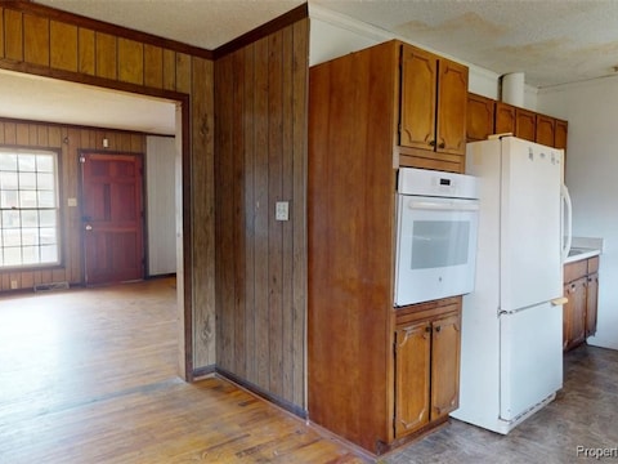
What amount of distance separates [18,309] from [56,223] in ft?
5.77

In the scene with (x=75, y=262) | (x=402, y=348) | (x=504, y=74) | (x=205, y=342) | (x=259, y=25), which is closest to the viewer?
(x=402, y=348)

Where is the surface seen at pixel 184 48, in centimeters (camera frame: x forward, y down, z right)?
(315, -135, -92)

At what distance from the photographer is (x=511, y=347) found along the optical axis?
2.63 metres

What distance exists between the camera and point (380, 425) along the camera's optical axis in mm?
2303

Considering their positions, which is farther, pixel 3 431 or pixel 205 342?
pixel 205 342

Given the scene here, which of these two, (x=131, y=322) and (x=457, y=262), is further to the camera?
(x=131, y=322)

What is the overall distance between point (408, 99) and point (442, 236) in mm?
752

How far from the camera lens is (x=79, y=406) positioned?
278cm

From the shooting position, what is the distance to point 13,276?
20.1ft

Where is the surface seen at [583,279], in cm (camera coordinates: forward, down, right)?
(411, 42, 247)

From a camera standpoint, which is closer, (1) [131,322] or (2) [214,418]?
(2) [214,418]

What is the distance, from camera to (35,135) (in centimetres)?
620

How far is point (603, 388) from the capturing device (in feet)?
11.0

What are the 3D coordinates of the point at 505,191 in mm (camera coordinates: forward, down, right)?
(2590, -233, 1122)

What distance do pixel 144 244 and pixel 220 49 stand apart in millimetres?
4928

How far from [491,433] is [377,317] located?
108cm

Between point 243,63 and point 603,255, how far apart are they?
3840 millimetres

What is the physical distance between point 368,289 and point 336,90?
1112mm

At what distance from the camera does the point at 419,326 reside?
242 centimetres

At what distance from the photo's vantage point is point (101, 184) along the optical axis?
6.81m

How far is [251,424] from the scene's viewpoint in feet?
8.75

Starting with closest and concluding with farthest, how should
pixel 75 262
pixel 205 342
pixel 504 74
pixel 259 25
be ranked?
pixel 259 25
pixel 205 342
pixel 504 74
pixel 75 262
